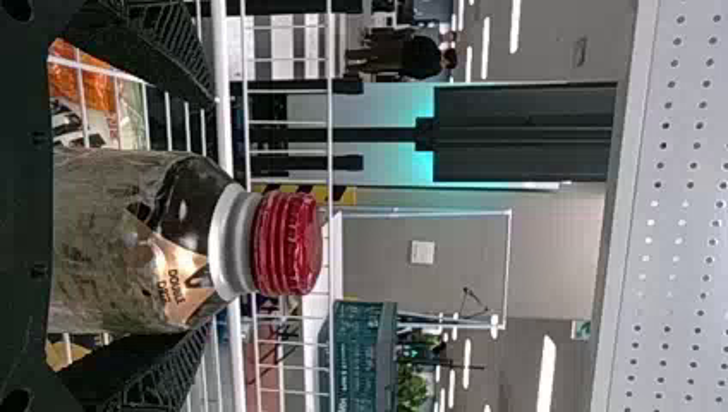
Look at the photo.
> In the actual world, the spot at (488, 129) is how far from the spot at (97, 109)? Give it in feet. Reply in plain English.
Approximately 3.7 ft.
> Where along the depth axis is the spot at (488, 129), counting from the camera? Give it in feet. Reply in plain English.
Looks like 4.0 ft.
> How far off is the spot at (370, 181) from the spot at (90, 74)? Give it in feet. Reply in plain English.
Around 5.9 ft, point to point.
